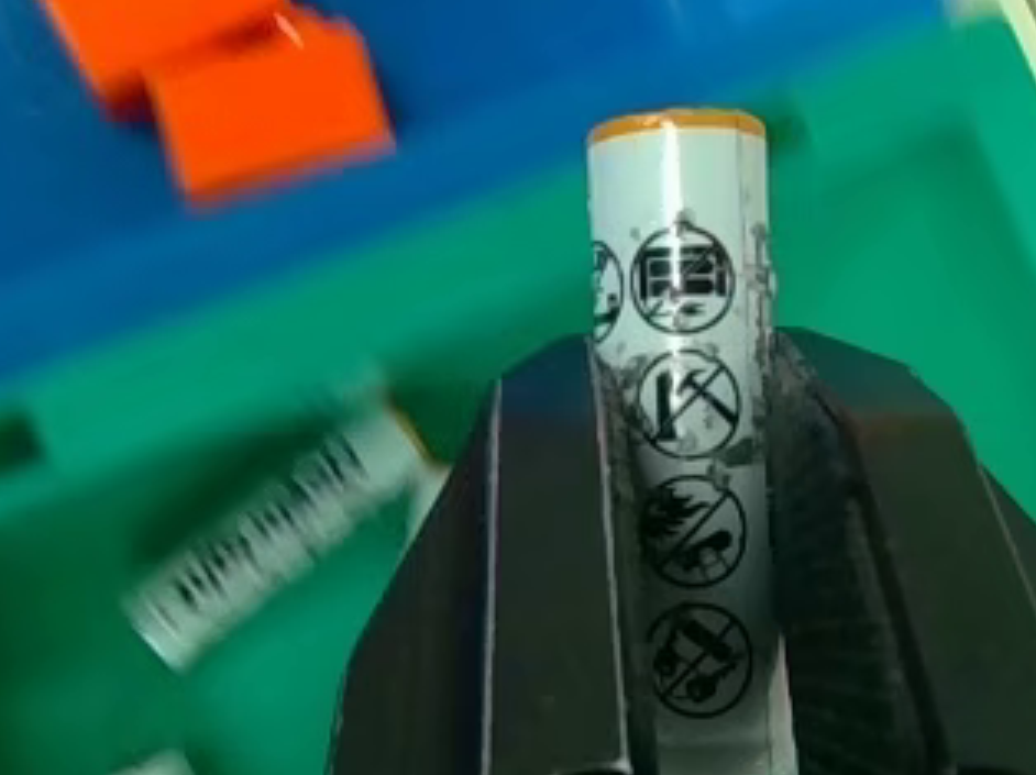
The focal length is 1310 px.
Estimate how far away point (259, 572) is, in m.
0.18
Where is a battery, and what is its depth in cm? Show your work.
Position in the image: (364, 463)
Edges: (143, 638), (412, 425)
Apparent size = √((412 - 143)² + (638 - 425)²) = 343 px
Real size ≈ 4.8 cm
Distance from the camera = focal length · real size / apparent size = 1310 · 4.8 / 343 = 18.3 cm
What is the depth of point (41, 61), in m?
0.20
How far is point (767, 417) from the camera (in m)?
0.09
